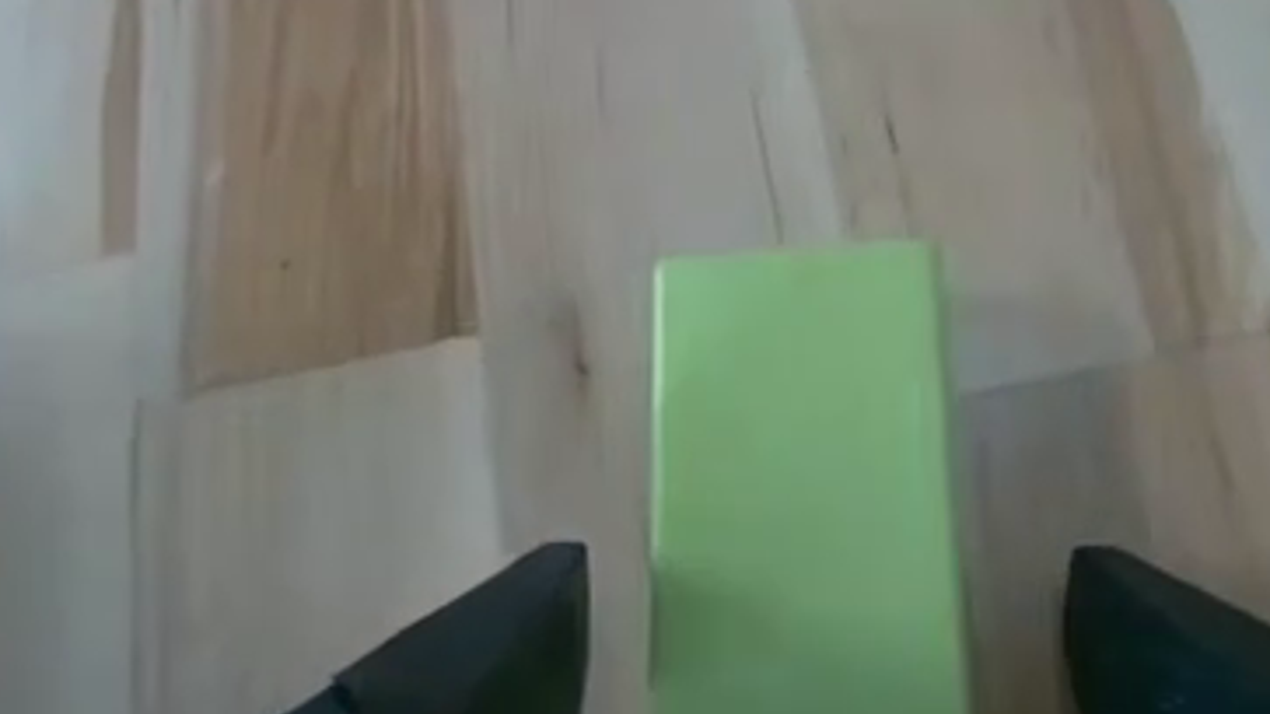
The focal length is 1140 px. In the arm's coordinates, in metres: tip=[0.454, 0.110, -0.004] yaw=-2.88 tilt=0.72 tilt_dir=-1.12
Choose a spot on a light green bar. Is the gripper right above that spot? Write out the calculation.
Light green bar: at (806, 572)
Where the gripper would land: (847, 603)
Gap right in the image ≈ -0.004 m
Gap up in the image ≈ 0.002 m
Image right, in the arm's axes = (cos(yaw), sin(yaw)) = (cos(-2.88), sin(-2.88)) = (-0.966, -0.259)
Image up, in the arm's axes = (-sin(yaw), cos(yaw)) = (0.259, -0.966)
Move = gap right * image right + gap up * image up = -0.004 * (-0.966, -0.259) + 0.002 * (0.259, -0.966) = (0.004, -0.001) m
Goal = tip + move = (0.454, 0.110) + (0.004, -0.001) = (0.458, 0.109) m
Distance to move = sqrt(0.004^2 + (-0.001)^2) = 0.004 m
Lined up (within 0.02 m)? 0.004 < 0.02, so yes
